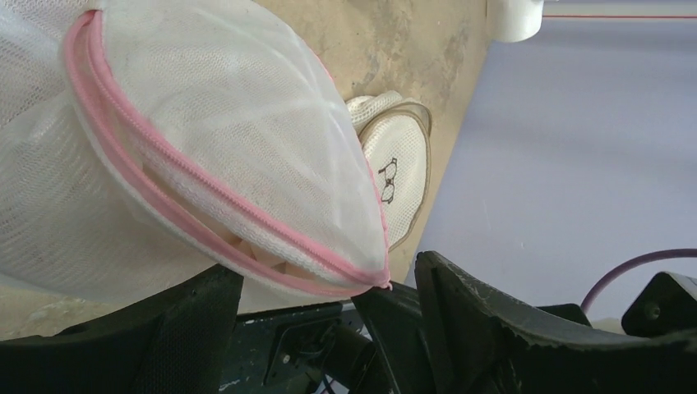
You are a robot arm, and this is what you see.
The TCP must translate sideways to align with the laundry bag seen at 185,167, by 39mm to the left.
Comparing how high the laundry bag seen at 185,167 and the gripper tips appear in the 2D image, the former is higher.
